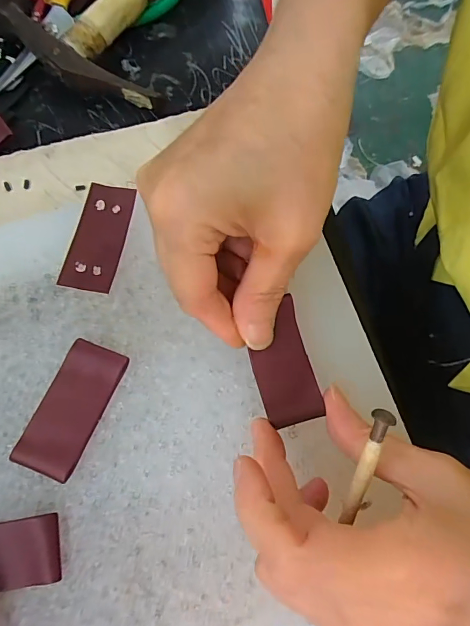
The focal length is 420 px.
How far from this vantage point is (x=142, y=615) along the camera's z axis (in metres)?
0.177

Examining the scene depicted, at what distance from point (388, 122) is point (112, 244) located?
1.239m

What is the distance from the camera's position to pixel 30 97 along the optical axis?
12.01 inches

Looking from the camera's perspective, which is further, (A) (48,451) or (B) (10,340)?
(B) (10,340)

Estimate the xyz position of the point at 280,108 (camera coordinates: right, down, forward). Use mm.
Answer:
(16, -71, 145)

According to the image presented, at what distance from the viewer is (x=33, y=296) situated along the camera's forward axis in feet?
0.711

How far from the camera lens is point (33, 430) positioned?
191mm

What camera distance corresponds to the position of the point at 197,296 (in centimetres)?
16.9

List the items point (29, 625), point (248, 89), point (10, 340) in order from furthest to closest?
point (10, 340) > point (29, 625) > point (248, 89)

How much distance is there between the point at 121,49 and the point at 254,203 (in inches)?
9.58

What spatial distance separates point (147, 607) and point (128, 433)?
73mm

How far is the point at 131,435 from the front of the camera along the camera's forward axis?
0.198m

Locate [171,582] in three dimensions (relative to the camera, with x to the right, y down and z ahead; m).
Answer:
(-0.027, 0.117, 0.180)

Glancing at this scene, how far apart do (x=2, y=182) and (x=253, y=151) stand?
18.6cm

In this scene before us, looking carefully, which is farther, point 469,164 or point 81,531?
point 469,164

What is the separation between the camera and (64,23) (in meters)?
0.310

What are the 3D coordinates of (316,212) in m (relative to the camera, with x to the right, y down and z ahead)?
(0.031, -0.038, 0.159)

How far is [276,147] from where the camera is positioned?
0.476ft

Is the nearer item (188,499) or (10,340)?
(188,499)

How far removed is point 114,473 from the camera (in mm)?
193

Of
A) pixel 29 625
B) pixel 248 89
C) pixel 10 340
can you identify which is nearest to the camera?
pixel 248 89

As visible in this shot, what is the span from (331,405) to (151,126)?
20.3 centimetres

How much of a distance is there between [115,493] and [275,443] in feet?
0.255
